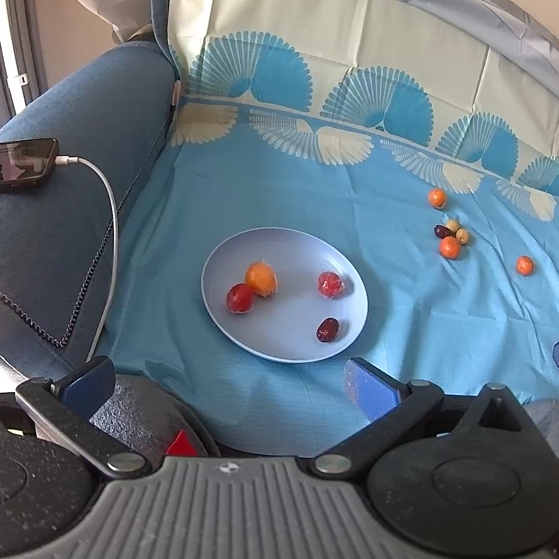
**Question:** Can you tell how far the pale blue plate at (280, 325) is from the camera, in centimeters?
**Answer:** 39.1 cm

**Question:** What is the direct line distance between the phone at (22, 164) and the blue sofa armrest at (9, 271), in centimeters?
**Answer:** 11.3 cm

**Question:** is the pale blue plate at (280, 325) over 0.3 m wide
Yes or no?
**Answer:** no

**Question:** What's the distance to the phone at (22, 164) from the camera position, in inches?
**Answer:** 11.2 in

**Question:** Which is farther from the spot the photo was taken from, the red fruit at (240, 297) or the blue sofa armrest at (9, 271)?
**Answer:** the red fruit

